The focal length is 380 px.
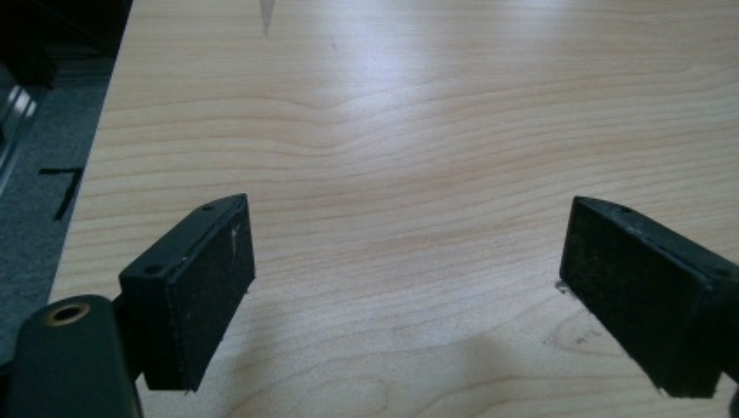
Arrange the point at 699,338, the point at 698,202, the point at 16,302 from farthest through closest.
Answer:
1. the point at 16,302
2. the point at 698,202
3. the point at 699,338

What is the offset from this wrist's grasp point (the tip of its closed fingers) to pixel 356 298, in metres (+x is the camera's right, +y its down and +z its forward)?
(-0.014, 0.026, 0.005)

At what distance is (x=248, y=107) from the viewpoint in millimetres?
165

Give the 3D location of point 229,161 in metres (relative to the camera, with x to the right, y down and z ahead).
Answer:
(-0.054, -0.019, 0.146)

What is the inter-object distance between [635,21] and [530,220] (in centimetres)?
20.7

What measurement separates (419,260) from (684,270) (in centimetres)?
7.4

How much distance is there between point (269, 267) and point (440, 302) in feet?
0.18

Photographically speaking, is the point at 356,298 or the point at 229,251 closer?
the point at 229,251

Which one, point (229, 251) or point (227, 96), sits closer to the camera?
point (229, 251)

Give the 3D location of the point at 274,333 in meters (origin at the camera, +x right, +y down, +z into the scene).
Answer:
(-0.027, 0.036, 0.109)

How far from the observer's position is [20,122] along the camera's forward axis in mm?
1058

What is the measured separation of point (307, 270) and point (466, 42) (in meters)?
0.17

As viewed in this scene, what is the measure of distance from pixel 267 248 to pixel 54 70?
4.908 feet

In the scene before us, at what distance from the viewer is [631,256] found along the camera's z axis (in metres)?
0.07

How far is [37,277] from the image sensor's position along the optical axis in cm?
79.4

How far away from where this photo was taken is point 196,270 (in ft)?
0.22

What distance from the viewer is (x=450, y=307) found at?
118mm

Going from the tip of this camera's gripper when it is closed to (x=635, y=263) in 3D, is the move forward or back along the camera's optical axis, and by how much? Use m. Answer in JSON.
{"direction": "back", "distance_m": 0.038}

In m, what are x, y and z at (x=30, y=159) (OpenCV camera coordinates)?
(-0.891, -0.132, 0.986)

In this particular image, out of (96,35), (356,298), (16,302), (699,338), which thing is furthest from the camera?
(96,35)

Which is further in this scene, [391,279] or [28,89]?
[28,89]

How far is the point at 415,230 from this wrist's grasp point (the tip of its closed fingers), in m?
0.02

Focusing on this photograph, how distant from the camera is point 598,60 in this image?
0.22m

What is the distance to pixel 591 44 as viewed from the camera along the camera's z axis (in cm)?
22.7

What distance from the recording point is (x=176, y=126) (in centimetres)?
15.5

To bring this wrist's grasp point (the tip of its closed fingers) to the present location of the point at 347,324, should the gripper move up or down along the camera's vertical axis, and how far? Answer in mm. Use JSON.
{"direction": "down", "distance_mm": 32}
